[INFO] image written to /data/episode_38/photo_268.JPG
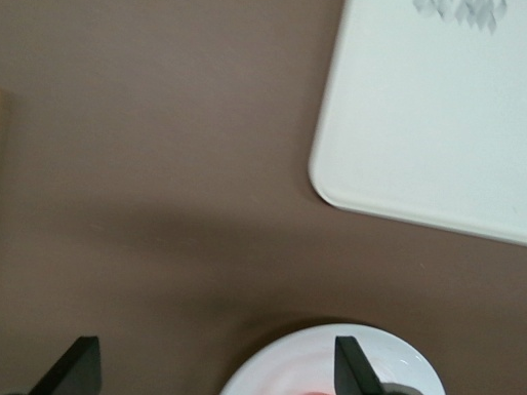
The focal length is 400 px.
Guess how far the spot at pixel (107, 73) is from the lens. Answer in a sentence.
Relative to the camera, the spot at pixel (107, 73) sits at a depth of 31.2 cm.
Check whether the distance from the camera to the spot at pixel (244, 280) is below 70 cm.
yes
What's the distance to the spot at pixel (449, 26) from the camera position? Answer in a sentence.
The z-distance from the camera to the spot at pixel (449, 26) is 35.1 cm.
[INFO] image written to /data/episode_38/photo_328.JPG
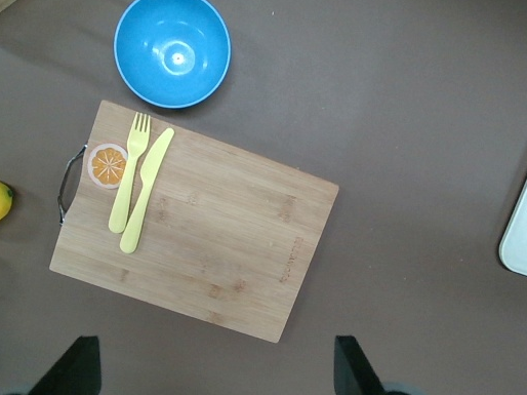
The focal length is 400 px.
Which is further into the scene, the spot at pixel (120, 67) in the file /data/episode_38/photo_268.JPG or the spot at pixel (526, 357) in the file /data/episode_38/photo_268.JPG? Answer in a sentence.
When the spot at pixel (120, 67) in the file /data/episode_38/photo_268.JPG and the spot at pixel (526, 357) in the file /data/episode_38/photo_268.JPG are compared by camera distance, the farther is the spot at pixel (526, 357) in the file /data/episode_38/photo_268.JPG.
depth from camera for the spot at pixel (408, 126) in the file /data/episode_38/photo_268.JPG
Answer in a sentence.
The spot at pixel (408, 126) in the file /data/episode_38/photo_268.JPG appears at a camera distance of 35.8 cm.
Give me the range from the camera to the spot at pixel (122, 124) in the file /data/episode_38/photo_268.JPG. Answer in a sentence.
The distance between the camera and the spot at pixel (122, 124) in the file /data/episode_38/photo_268.JPG comes out to 31.9 cm.
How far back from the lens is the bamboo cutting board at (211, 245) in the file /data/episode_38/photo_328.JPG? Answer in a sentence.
The estimated depth of the bamboo cutting board at (211, 245) in the file /data/episode_38/photo_328.JPG from the camera is 53.3 cm.
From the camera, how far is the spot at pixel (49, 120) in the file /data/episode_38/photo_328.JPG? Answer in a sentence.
The spot at pixel (49, 120) in the file /data/episode_38/photo_328.JPG sits 50.2 cm from the camera.
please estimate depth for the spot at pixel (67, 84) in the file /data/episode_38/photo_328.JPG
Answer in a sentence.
The camera is separated from the spot at pixel (67, 84) in the file /data/episode_38/photo_328.JPG by 49.9 cm.
